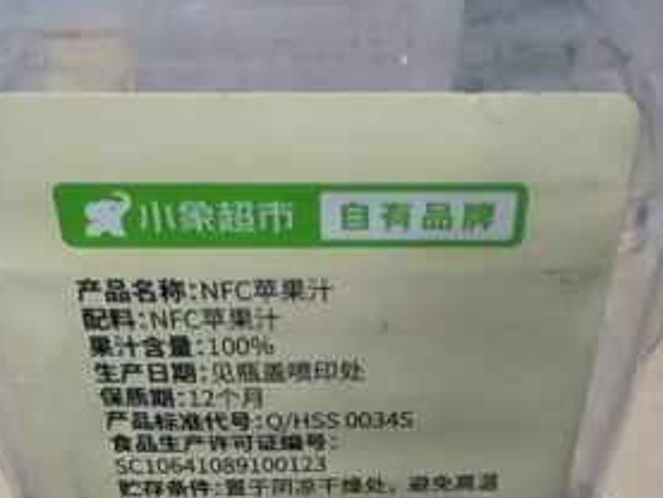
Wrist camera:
### what is distance of the spot at pixel [132, 369] to the camera
No need to be exact. Spell it out.
Eight centimetres

### Next, the distance between the spot at pixel [142, 463] and the spot at pixel [343, 190]. No need to be exact. Spell it out.
Three centimetres

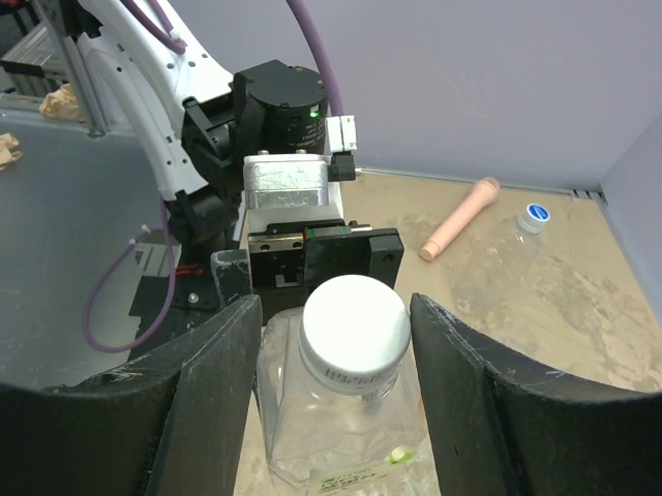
### what is distance of the spot at pixel [52, 166] to the camera
No need to be exact. Spell it out.
Seventy centimetres

### Next, the distance between the spot at pixel [469, 369] and the spot at pixel [253, 220]. No need to be exact. Spell it out.
Nineteen centimetres

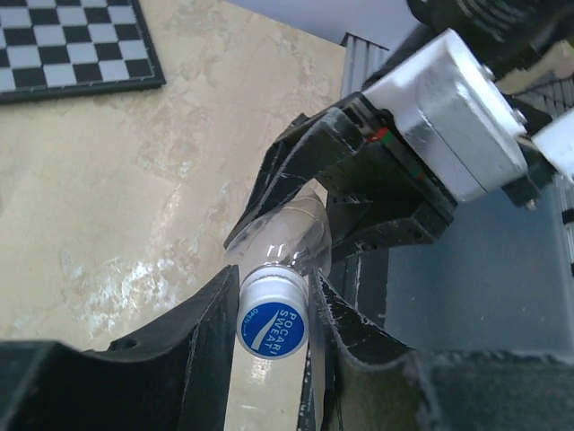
### what is distance of the spot at pixel [53, 216] to the camera
No need to be exact. Spell it out.
Forty-four centimetres

### Next, the distance between the spot at pixel [375, 222] and the spot at pixel [239, 199]. No need to be exact. Spell it out.
Thirty-six centimetres

